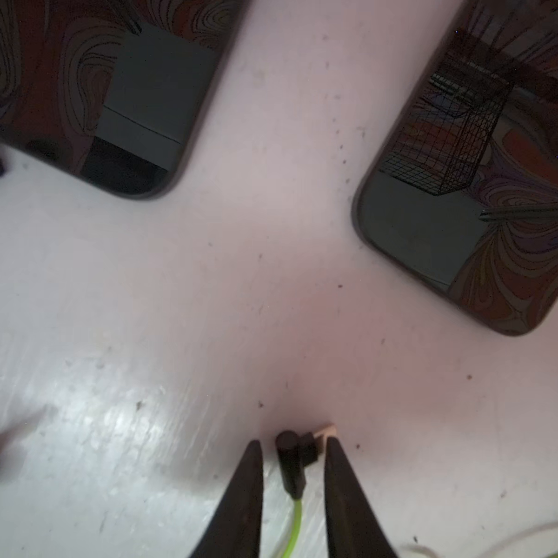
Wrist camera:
Looking down the gripper's axis, the fingertips are behind the phone at (x=548, y=94) by 44 mm.
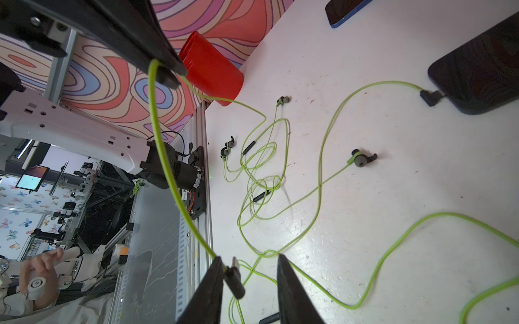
Looking down the gripper's axis, the fingertips are behind the blue-edged end phone by 336 mm.
